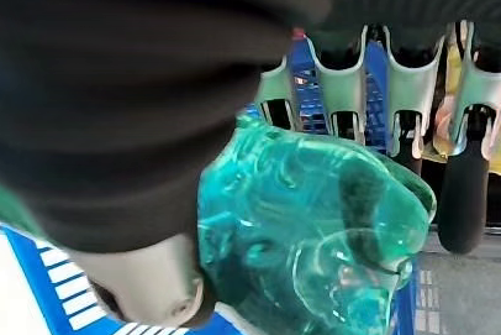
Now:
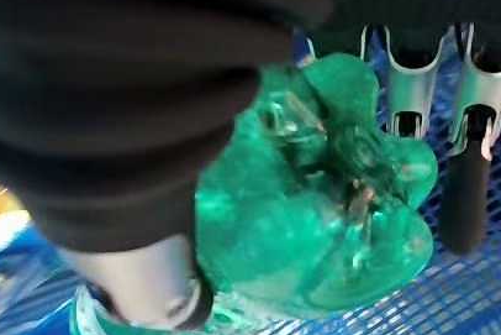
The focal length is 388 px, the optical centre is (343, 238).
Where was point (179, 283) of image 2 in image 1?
on the gripper
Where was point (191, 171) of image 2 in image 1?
on the gripper
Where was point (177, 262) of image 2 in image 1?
on the gripper
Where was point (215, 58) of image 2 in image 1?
on the gripper
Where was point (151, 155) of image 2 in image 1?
on the gripper
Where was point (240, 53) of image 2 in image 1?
on the gripper
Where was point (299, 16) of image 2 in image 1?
on the gripper
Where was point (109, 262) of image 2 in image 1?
on the gripper
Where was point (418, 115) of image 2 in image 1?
on the gripper
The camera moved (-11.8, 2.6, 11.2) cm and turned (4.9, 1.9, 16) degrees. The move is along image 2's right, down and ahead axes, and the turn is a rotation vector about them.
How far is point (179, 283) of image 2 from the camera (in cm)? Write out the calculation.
Same point in image 1: it moves with the camera, so can't triangulate
Depth by eye ≈ 8.2 cm
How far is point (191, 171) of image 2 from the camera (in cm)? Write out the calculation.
Same point in image 1: it moves with the camera, so can't triangulate
Depth by eye ≈ 6.0 cm
